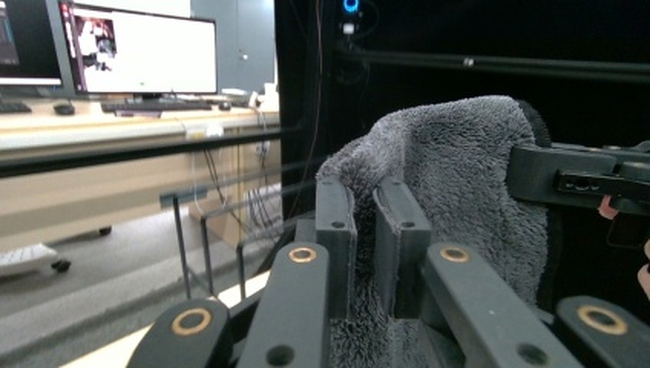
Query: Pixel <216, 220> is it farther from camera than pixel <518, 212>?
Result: Yes
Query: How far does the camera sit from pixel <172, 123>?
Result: The depth is 1.34 m.
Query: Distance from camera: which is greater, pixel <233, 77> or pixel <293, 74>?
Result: Pixel <233, 77> is the more distant one.
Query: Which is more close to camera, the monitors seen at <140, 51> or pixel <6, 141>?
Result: It looks like pixel <6, 141> is nearer.
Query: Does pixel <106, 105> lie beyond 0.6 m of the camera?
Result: Yes
